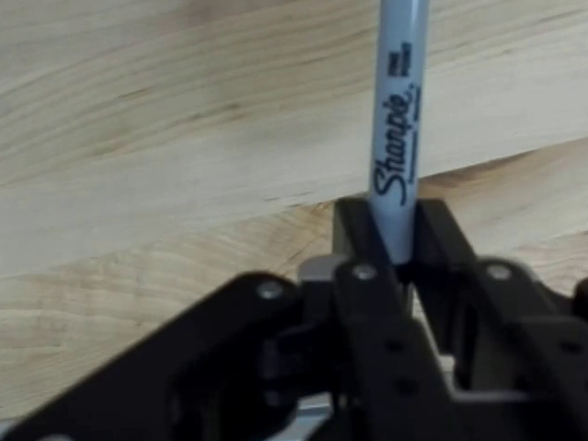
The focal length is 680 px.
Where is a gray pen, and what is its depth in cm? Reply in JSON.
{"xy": [392, 196], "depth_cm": 15.9}
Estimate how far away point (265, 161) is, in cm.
28.3
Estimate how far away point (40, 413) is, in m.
0.090
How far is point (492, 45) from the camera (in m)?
0.266
